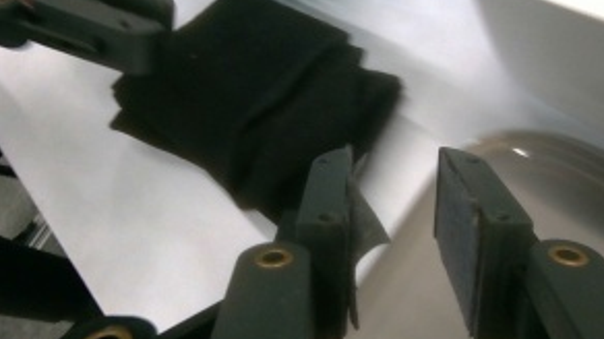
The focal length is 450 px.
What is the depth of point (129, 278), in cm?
21.9
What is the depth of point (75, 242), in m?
0.24
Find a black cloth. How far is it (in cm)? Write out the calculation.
Position in the image: (259, 96)
Edges: (208, 170), (306, 14)
Size in the image = sqrt((306 - 208)^2 + (170 - 14)^2) = 184 px
Actual size: about 8.7 cm
Depth = focal length * actual size / size in the image = 450 * 8.7 / 184 = 21.3 cm
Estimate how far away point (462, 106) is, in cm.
17.8
